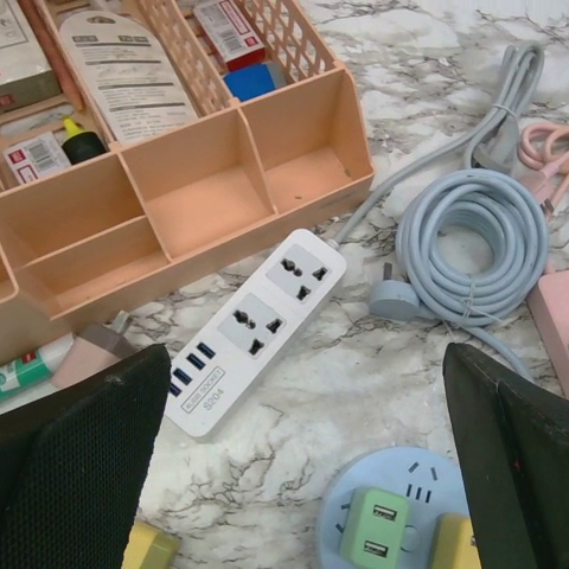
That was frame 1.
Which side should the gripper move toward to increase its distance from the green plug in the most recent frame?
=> left
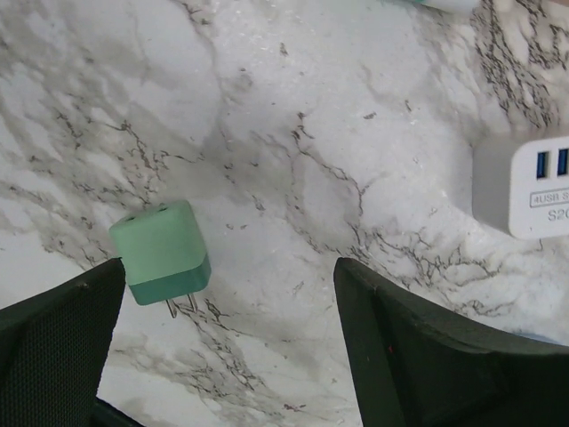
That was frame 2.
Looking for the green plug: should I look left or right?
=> left
